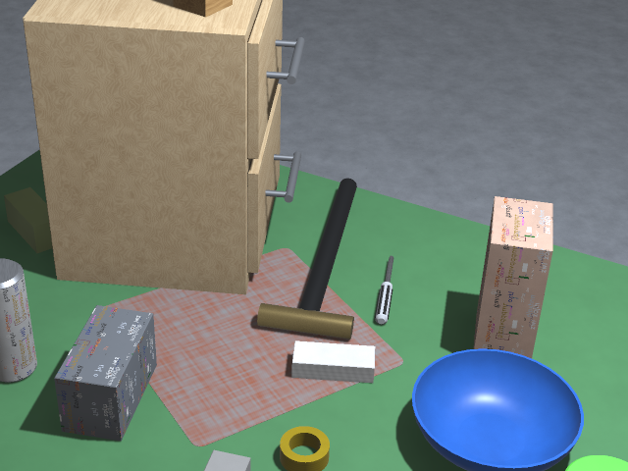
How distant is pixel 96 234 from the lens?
49.78 inches

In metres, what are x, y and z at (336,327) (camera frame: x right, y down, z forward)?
(0.025, 0.106, 1.219)

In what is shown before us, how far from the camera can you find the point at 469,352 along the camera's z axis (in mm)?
1147

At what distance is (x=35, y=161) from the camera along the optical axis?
1.54 meters

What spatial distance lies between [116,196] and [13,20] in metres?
2.82

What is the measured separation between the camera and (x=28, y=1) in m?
3.97

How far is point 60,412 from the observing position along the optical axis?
107.9 centimetres

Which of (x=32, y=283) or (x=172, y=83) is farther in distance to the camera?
(x=32, y=283)

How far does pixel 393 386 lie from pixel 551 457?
0.19 metres

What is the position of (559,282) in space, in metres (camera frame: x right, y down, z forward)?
(0.311, 0.059, 1.340)

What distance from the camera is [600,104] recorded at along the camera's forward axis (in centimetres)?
342.2

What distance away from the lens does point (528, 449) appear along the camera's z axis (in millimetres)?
1090

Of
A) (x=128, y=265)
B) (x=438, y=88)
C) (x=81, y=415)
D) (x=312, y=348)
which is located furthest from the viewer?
(x=438, y=88)

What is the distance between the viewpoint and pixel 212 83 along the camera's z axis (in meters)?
1.14

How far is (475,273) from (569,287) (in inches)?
4.66

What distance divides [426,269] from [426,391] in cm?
26.4

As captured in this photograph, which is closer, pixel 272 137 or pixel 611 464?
pixel 611 464
